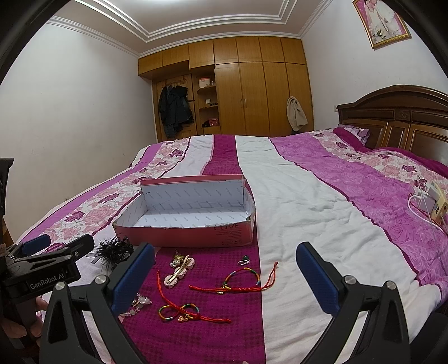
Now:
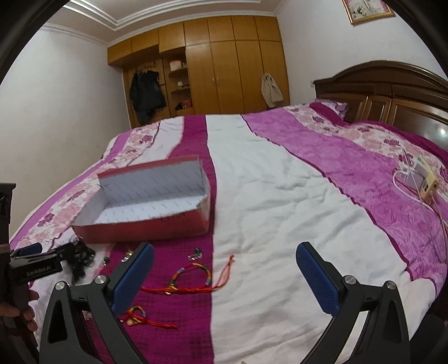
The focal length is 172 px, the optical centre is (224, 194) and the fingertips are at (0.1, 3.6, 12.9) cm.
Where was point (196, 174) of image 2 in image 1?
[238, 192]
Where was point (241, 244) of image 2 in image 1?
[283, 254]
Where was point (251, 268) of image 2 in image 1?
[293, 273]
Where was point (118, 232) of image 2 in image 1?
[167, 236]
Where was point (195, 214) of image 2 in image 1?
[245, 226]
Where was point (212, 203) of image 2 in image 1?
[255, 219]
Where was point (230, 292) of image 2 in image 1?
[277, 292]
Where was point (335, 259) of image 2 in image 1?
[358, 269]
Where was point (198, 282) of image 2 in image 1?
[248, 283]
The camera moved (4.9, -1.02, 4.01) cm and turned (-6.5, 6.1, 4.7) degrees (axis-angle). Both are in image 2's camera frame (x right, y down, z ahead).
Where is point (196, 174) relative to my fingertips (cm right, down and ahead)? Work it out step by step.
In image 1: (238, 192)
Lens distortion: small
With the camera's turn undone = (238, 192) rotated by (6.5, -6.1, -4.7) degrees = (219, 172)
Shift in x = 219 - 196 = 23 px
Pixels from centre = 219 - 224 = -5 px
Depth = (focal length * move right - pixels from centre * move ahead) / shift = (172 * 4.9 - (-5) * 4.01) / 23 = (842.8 - (-20.05)) / 23 = 862.85 / 23 = 37.5 cm
Right of the camera = (x - centre x) * depth / focal length = (196 - 224) * 37.5 / 172 = -6.1 cm
Down from the camera = (y - centre y) * depth / focal length = (174 - 194) * 37.5 / 172 = -4.4 cm
From the fingertips = (right, down, depth) - fingertips = (-6.1, -4.4, 37.5) - (0.1, 3.6, 12.9) = (-6.2, -8.0, 24.6) cm
Would closing now pinch that exact spot? no
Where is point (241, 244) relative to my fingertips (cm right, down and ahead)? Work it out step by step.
In image 1: (283, 254)
Lens distortion: too large to triangulate
Depth by eye ~ 22.9 cm
Right of the camera ~ 2.4 cm
Down from the camera ~ 6.8 cm
From the fingertips = (right, down, depth) - fingertips = (2.4, 6.8, 22.9) - (0.1, 3.6, 12.9) = (2.3, 3.2, 10.0) cm
Would closing now pinch that exact spot? no
